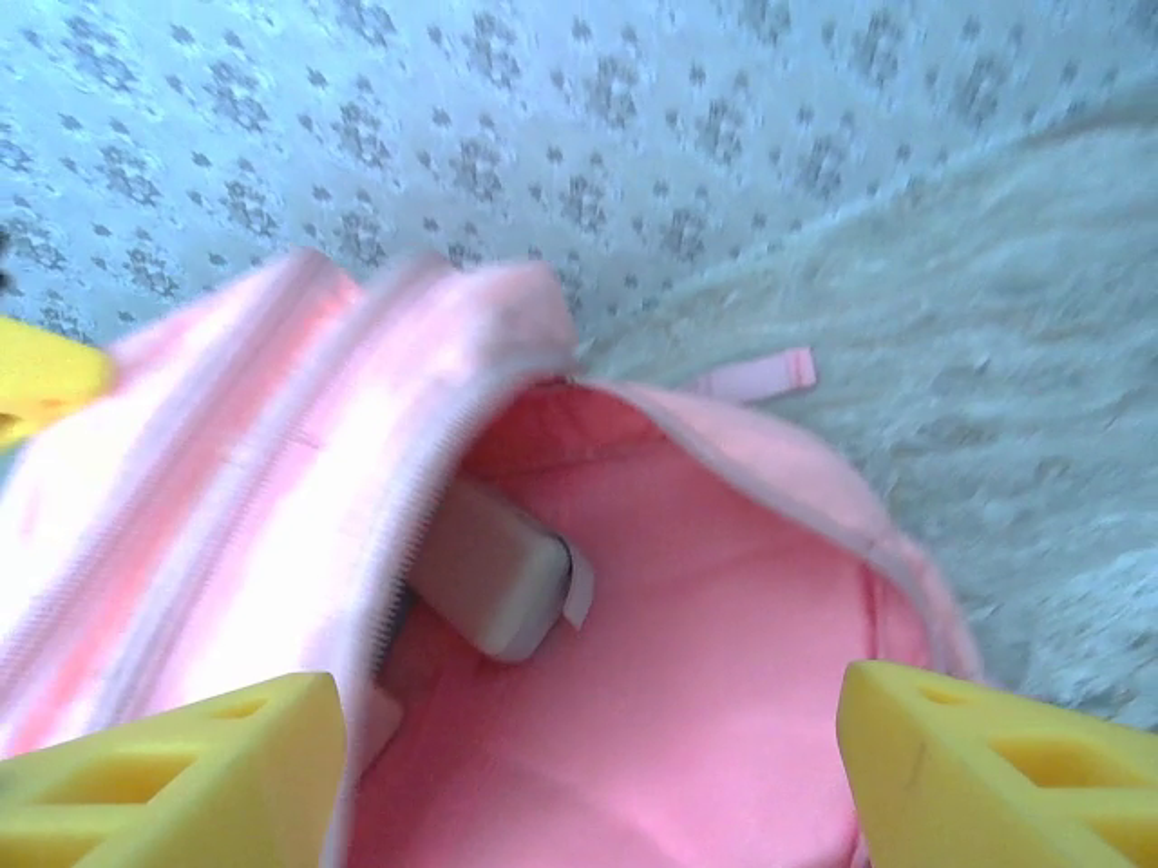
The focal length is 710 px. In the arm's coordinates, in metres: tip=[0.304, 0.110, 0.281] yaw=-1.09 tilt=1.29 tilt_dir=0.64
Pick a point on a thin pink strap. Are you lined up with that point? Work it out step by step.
Thin pink strap: pixel (762, 378)
Where the gripper would land if it went straight down: below the picture
Error right in the picture ~ 0.001 m
Error up in the picture ~ 0.333 m
Picture right, in the arm's axes = (cos(yaw), sin(yaw)) = (cos(-1.09), sin(-1.09)) = (0.462, -0.887)
Picture up, in the arm's axes = (-sin(yaw), cos(yaw)) = (0.887, 0.462)
Move = error right * picture right + error up * picture up = 0.001 * (0.462, -0.887) + 0.333 * (0.887, 0.462) = (0.296, 0.153) m
New position = tip + move = (0.304, 0.110) + (0.296, 0.153) = (0.600, 0.263) m
Distance to move = sqrt(0.296**2 + 0.153**2) = 0.333 m
Lined up (within 0.02 m)? 0.333 >= 0.02, so no
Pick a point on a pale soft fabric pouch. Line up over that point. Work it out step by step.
Pale soft fabric pouch: pixel (210, 532)
Where the gripper would land if it went straight down: below the picture
Error right in the picture ~ -0.109 m
Error up in the picture ~ 0.072 m
Picture right, in the arm's axes = (cos(yaw), sin(yaw)) = (cos(-1.09), sin(-1.09)) = (0.462, -0.887)
Picture up, in the arm's axes = (-sin(yaw), cos(yaw)) = (0.887, 0.462)
Move = error right * picture right + error up * picture up = -0.109 * (0.462, -0.887) + 0.072 * (0.887, 0.462) = (0.014, 0.130) m
New position = tip + move = (0.304, 0.110) + (0.014, 0.130) = (0.318, 0.240) m
Distance to move = sqrt(0.014**2 + 0.130**2) = 0.131 m
Already lined up (within 0.02 m)? 0.131 >= 0.02, so no
